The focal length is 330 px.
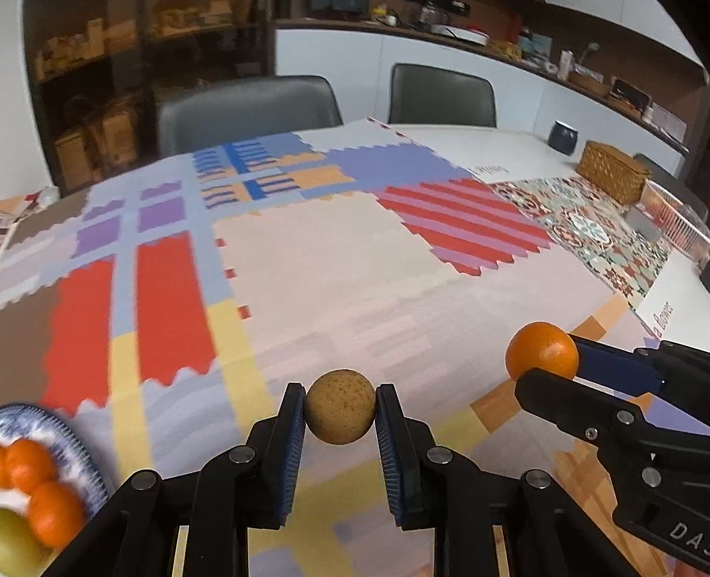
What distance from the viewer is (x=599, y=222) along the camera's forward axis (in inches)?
17.60

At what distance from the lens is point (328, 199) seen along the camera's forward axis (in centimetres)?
37.1

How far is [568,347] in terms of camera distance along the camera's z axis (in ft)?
0.377

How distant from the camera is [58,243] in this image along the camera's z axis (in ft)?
0.945

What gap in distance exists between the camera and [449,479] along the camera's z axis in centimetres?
6.6

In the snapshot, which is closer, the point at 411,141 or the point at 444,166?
the point at 444,166

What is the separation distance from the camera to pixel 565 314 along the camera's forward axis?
27.2 centimetres

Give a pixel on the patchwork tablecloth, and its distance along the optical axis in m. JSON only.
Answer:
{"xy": [333, 267], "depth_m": 0.284}

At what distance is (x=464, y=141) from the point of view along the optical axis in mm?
628

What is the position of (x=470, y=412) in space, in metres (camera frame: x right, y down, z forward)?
(0.076, 0.079, 0.195)

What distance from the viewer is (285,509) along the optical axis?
0.213 feet

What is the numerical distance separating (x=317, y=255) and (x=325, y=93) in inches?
19.12

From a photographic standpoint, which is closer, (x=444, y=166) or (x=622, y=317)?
(x=622, y=317)

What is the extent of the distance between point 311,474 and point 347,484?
20 mm

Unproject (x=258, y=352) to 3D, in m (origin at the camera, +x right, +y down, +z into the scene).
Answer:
(-0.065, 0.043, 0.214)

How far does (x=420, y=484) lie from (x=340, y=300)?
19.2 centimetres

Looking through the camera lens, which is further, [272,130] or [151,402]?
[272,130]

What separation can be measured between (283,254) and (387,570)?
25.6 cm
